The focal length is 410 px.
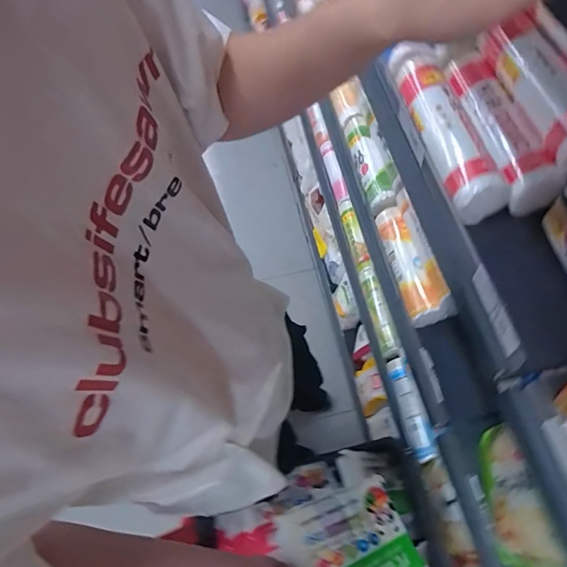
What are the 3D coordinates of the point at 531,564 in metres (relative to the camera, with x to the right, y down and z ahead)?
(0.331, 0.375, 0.478)

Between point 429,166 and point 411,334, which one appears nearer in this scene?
point 429,166

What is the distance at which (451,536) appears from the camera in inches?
29.50

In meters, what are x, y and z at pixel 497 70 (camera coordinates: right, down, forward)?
(0.285, -0.280, 0.531)

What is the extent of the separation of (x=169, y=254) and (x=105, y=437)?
138 millimetres

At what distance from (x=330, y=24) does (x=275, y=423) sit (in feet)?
1.455

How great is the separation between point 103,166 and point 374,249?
672 millimetres

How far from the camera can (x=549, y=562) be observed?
1.463 feet

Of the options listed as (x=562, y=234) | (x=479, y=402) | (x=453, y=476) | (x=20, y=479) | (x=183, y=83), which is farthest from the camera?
(x=479, y=402)

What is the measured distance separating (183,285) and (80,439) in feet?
0.471

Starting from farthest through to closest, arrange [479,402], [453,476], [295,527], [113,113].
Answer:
[479,402] → [453,476] → [295,527] → [113,113]

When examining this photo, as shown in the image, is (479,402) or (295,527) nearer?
(295,527)

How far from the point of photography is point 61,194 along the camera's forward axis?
231 mm

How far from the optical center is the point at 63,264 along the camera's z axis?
0.749 ft

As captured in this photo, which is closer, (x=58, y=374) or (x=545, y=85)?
(x=58, y=374)

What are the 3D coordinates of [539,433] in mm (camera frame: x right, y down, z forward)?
(255, 149, 366)

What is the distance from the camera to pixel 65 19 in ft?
0.732

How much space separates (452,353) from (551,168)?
0.391m

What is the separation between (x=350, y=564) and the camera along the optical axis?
48.8cm

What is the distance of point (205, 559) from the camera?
16.87 inches

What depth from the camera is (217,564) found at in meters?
0.428

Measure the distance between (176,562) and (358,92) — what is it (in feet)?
3.205

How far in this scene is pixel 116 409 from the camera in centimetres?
24.8
